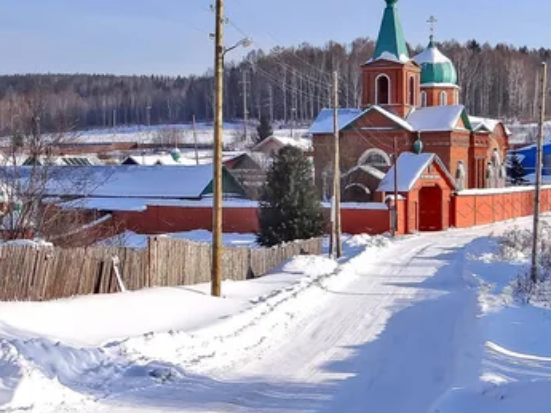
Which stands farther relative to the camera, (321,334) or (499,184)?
(499,184)

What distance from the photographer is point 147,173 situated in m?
53.7

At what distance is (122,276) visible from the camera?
18.3m

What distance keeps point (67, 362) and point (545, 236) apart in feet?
96.4

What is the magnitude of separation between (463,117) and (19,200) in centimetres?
4180

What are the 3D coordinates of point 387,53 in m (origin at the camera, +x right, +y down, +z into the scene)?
(8.20, -11.23, 62.98)

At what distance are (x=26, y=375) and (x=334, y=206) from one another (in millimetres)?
22761

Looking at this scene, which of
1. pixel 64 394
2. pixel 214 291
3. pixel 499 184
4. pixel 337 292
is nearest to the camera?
pixel 64 394

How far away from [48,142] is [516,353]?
1826 centimetres

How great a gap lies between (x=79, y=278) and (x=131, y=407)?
727 centimetres

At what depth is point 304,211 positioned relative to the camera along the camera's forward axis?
37.9m

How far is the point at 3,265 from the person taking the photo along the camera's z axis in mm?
14345

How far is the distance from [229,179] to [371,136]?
10.5 meters

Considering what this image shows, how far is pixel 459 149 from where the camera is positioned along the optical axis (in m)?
60.6

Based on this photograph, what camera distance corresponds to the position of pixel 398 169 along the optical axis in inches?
1962

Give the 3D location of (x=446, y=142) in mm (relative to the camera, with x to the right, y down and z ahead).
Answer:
(11589, -4339, 58649)

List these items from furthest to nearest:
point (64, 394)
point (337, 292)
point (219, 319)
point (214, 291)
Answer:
point (337, 292)
point (214, 291)
point (219, 319)
point (64, 394)

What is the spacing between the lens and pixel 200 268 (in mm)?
22660

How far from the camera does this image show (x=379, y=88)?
62.9 meters

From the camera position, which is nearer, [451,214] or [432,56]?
[451,214]

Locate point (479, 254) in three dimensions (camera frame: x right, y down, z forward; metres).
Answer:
(7.84, 1.82, 33.42)

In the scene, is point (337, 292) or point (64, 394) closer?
point (64, 394)

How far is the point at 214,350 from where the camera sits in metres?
13.5
